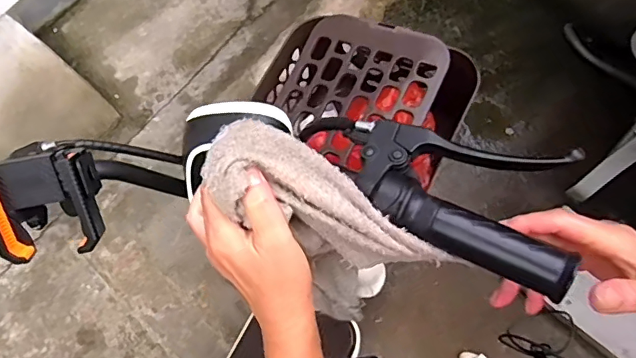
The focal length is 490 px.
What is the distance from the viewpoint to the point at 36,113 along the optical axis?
1526 mm

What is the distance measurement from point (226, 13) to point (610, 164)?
136.5 cm

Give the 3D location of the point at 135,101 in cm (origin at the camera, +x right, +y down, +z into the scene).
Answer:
(-63.3, -26.8, 165.8)

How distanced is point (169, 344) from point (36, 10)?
4.053 feet

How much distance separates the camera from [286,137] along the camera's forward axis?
0.390m

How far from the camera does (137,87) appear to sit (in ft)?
5.492

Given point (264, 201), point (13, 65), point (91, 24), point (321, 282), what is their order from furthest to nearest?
1. point (91, 24)
2. point (13, 65)
3. point (321, 282)
4. point (264, 201)

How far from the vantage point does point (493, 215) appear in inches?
63.21

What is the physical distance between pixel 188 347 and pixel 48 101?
922 millimetres

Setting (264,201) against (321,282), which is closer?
(264,201)

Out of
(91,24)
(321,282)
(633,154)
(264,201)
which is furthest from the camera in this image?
(91,24)

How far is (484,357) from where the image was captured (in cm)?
131.8

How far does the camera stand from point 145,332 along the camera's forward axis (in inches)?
53.10

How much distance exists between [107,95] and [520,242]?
160.3 centimetres

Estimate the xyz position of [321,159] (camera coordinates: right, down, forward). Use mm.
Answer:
(2, -15, 385)

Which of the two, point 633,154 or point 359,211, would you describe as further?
point 633,154

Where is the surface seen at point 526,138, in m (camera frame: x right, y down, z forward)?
(0.680, -0.132, 1.664)

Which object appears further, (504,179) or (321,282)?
(504,179)

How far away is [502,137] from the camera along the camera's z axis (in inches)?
65.48

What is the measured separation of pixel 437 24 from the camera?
1.880 metres

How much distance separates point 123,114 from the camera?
1632 mm

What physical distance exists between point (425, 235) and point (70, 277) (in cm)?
134.5

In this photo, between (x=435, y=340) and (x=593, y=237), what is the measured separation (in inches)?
43.38
